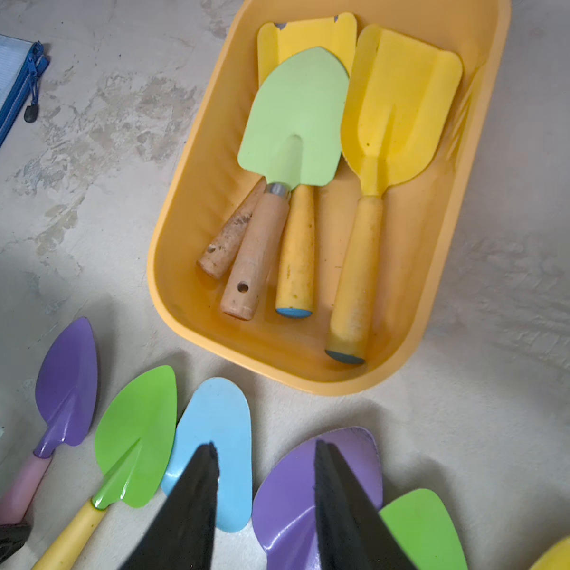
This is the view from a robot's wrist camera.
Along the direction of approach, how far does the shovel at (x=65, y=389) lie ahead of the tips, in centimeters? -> 13.8 centimeters
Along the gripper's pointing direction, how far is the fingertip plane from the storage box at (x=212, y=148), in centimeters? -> 18.2 centimeters
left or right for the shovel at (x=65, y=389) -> left
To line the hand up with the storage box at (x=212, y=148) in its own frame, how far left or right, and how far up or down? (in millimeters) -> 39 millimeters left; 65 millimeters up
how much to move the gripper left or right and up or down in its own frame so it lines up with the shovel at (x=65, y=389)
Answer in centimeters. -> 16.7 centimeters left; 10.6 centimeters down
